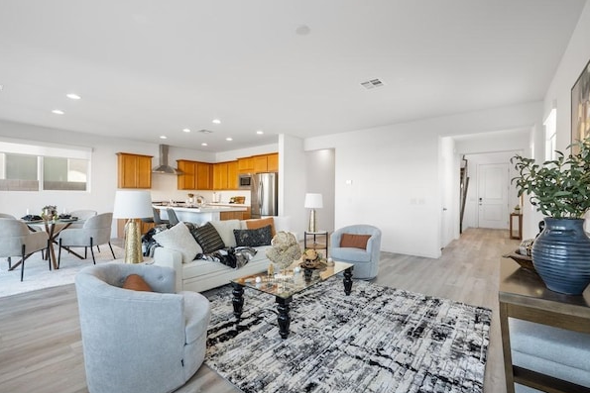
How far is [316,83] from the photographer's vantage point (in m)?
3.56

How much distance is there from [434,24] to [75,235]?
577cm

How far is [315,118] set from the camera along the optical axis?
518 cm

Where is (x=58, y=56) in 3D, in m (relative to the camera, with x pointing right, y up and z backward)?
(-2.51, 1.48, -2.88)

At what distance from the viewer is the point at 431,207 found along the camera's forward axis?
5124mm

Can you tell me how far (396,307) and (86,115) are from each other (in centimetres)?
606

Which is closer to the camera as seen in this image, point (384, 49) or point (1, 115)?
point (384, 49)

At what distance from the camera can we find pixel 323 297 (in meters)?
3.15

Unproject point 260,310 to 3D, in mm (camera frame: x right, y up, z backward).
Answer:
(-361, -1198, -2777)

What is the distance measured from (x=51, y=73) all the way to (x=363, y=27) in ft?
12.1

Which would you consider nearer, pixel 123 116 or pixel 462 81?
pixel 462 81

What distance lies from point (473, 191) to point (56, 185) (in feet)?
41.4

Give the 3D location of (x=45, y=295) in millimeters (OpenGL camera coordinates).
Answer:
(-3007, -1197, -3210)

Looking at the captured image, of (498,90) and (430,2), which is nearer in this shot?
(430,2)

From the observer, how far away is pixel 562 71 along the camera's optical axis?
9.30ft

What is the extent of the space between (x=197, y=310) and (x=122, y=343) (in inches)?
18.2

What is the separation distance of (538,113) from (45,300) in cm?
718

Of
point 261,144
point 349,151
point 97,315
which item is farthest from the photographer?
point 261,144

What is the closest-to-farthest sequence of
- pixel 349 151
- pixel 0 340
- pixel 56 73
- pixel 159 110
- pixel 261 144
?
1. pixel 0 340
2. pixel 56 73
3. pixel 159 110
4. pixel 349 151
5. pixel 261 144

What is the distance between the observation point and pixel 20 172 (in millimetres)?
5804

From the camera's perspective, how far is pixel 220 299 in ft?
10.1

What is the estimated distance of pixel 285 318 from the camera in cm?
222

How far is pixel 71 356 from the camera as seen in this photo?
6.62 feet
